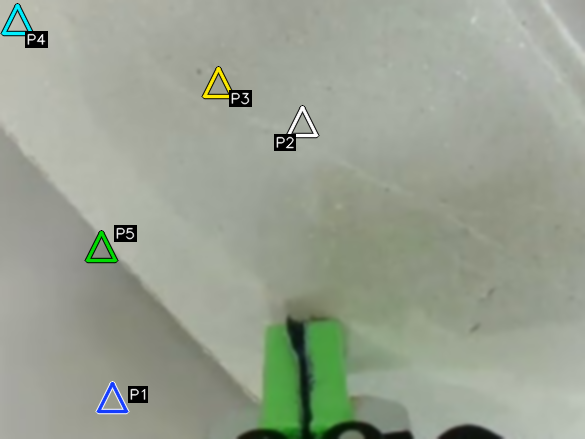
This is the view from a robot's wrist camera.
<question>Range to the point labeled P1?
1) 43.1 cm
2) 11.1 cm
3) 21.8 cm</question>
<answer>3</answer>
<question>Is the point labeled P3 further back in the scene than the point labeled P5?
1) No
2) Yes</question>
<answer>1</answer>
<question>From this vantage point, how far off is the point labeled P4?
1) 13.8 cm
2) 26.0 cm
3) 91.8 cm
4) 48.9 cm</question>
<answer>1</answer>
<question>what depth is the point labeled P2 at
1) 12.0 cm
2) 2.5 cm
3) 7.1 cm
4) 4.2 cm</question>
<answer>1</answer>
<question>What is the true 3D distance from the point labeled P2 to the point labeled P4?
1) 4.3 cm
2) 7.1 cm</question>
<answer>2</answer>
